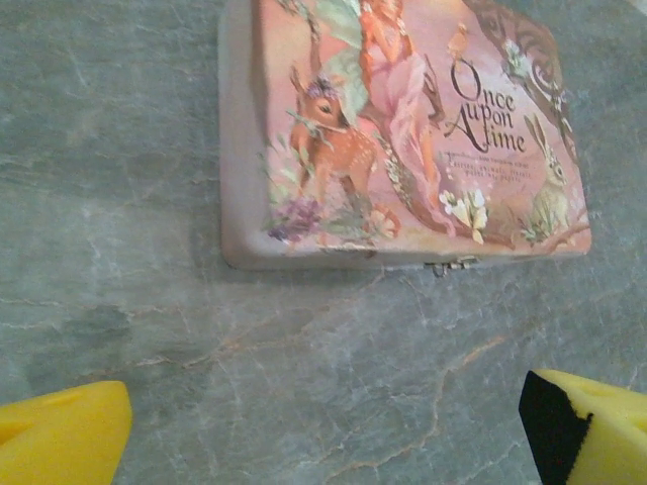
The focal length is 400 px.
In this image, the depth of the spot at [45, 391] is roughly 7.3 inches.
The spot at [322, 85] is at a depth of 7.4 inches.
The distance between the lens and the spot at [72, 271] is 7.9 inches.
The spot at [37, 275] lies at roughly 7.6 inches from the camera.
